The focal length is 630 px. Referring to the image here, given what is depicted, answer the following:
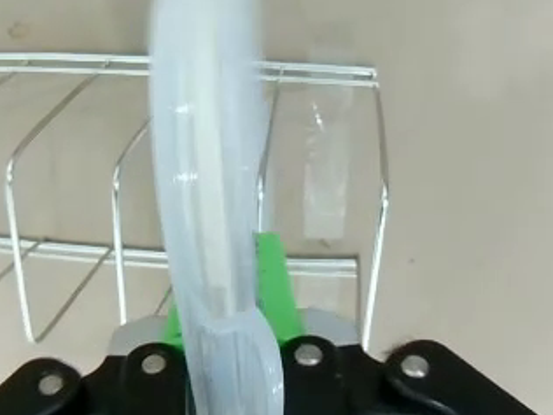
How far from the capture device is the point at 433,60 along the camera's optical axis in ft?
0.804

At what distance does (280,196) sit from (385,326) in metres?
0.082

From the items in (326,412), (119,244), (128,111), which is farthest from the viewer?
(119,244)

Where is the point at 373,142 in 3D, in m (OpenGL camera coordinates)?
(0.040, 0.026, -0.261)

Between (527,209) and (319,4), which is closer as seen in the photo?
(319,4)

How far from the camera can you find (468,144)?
0.258m

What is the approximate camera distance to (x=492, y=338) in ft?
0.971

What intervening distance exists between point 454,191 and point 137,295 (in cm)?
15.5

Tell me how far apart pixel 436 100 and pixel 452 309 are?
100 mm

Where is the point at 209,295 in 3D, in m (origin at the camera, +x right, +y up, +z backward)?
(-0.013, -0.017, -0.120)

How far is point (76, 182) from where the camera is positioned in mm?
280

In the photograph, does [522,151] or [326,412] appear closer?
[326,412]

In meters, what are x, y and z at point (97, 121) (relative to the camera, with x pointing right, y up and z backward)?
(-0.078, 0.036, -0.267)

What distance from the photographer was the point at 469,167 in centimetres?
26.2

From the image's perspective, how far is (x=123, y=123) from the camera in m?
0.266

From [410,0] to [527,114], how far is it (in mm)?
69

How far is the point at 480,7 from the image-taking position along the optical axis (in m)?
0.235

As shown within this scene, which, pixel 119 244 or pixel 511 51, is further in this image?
pixel 119 244

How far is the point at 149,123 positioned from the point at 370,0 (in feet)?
0.338

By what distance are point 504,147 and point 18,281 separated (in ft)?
0.776

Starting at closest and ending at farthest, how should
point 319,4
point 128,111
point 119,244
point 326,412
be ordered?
point 326,412
point 319,4
point 128,111
point 119,244

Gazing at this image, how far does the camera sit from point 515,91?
24.7 centimetres

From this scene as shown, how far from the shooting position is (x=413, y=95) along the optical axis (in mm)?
251
